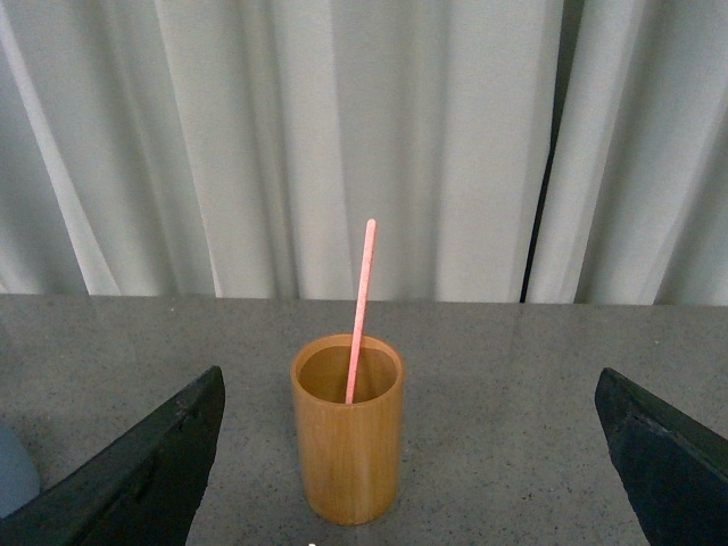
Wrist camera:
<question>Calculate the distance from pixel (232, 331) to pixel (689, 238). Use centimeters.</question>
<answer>62.6 centimeters.</answer>
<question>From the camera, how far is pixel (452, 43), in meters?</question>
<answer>0.484 meters.</answer>
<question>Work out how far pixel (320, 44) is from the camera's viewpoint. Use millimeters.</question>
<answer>470 millimeters.</answer>
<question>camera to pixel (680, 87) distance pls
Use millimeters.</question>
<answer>491 millimeters.</answer>
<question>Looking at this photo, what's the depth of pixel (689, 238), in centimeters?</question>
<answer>60.8 centimeters.</answer>
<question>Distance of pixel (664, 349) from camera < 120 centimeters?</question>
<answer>Yes.</answer>
